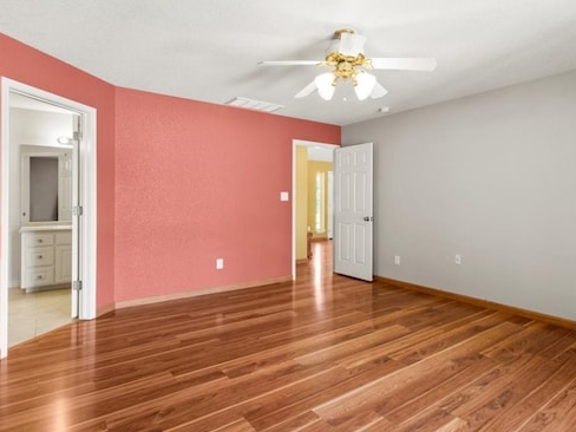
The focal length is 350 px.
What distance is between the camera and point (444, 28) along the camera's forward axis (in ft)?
7.75

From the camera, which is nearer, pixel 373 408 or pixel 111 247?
pixel 373 408

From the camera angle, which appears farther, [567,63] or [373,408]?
[567,63]

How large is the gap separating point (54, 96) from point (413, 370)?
12.1ft

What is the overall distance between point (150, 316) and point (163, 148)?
1.91 meters

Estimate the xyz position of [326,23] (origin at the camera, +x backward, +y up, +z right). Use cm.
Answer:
(-235, 133, 27)

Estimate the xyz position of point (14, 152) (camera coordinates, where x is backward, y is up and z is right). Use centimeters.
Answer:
(-515, 87, -369)

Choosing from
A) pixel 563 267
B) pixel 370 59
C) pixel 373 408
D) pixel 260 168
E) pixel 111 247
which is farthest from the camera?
pixel 260 168

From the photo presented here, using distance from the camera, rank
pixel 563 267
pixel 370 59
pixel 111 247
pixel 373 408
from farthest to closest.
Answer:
pixel 111 247 > pixel 563 267 > pixel 370 59 > pixel 373 408

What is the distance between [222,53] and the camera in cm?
295

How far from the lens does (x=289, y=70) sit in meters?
3.22

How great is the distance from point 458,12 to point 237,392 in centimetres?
283

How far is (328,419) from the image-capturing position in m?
1.94

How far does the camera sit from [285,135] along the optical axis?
16.8 feet

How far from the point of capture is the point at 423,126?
4.48 m

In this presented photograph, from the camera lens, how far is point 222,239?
472cm

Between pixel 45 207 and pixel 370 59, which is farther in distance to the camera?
pixel 45 207

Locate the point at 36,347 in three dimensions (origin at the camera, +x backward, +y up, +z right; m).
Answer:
(-3.10, -1.07, -2.03)

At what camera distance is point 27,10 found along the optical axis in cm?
238

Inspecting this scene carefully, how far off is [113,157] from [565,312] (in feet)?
16.1

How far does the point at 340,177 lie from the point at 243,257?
2.04m

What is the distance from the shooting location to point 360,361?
2597mm

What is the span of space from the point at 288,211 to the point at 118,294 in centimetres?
238
